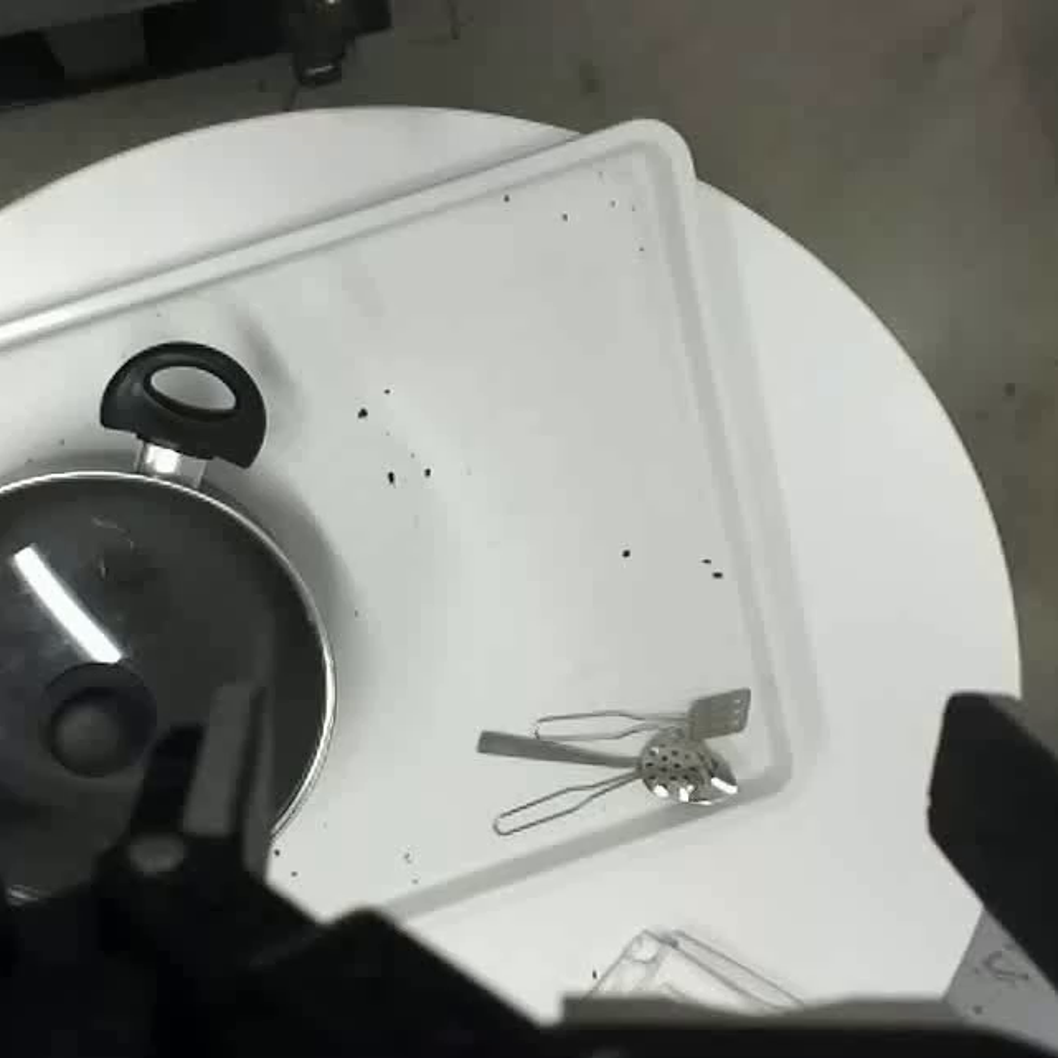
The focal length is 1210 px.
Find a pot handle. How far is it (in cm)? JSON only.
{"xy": [195, 431], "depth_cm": 63.0}
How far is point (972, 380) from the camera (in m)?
1.627
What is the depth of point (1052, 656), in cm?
175.4
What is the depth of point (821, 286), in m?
0.731
